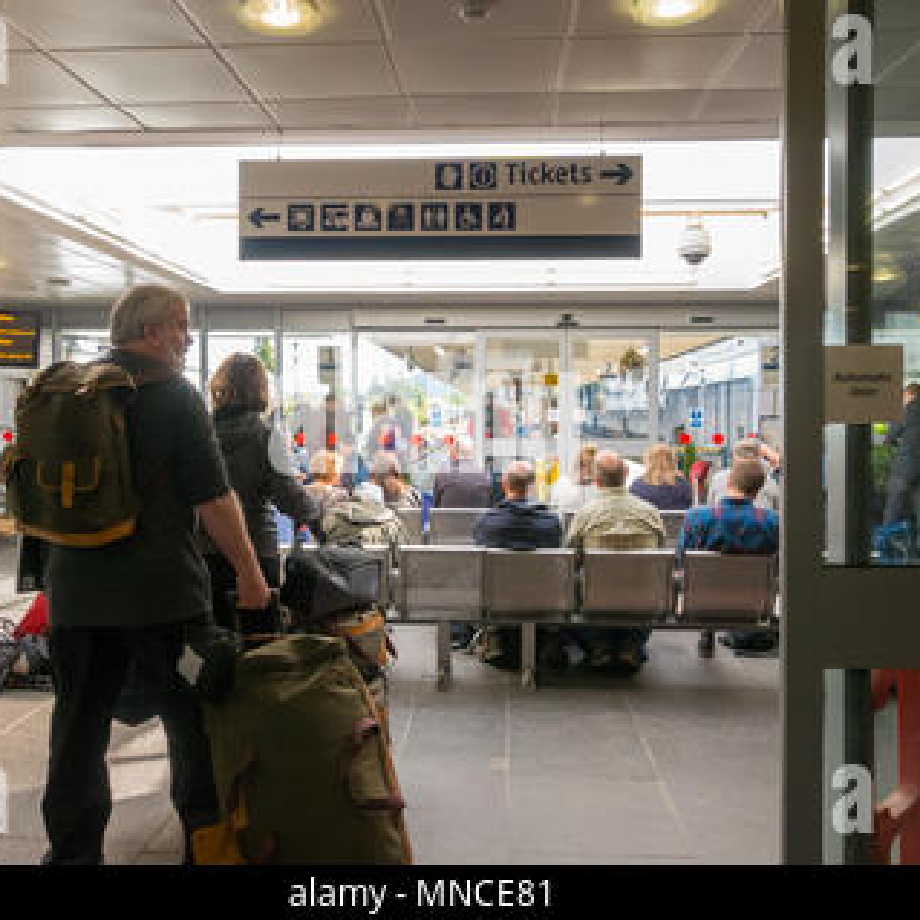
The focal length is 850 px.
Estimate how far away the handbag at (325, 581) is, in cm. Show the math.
Endpoints: (280, 588), (382, 588)
Actual span ≈ 35.1 cm
Apparent span = 382 − 280 = 102 px
Distance = focal length × actual span / apparent span = 850 × 35.1 / 102 = 292.5 cm
